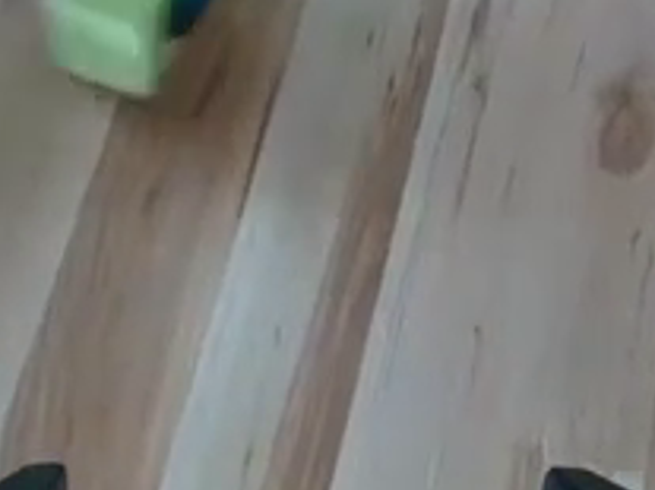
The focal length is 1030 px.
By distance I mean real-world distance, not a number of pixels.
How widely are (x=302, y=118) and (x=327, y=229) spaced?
0.036m

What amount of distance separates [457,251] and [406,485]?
0.234 feet

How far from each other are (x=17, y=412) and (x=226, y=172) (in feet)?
0.297

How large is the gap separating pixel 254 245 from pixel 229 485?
6.8cm

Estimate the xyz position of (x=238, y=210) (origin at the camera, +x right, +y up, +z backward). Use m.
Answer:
(-0.026, 0.009, -0.293)

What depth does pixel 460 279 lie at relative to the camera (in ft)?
0.990

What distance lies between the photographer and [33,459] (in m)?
0.253

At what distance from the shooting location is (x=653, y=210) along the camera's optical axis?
0.327 metres

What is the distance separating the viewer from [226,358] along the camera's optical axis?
0.276m

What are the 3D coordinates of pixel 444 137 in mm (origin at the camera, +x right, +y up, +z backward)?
(34, 32, -318)

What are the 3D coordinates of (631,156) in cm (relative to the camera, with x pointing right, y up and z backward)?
(9.3, 2.7, -33.3)

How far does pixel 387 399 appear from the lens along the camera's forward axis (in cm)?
28.3

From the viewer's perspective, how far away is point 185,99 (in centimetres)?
30.2

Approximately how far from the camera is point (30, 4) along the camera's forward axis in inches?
11.83

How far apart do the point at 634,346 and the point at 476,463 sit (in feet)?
0.205

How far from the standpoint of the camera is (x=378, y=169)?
1.013 ft

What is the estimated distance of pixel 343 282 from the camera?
29.2 centimetres
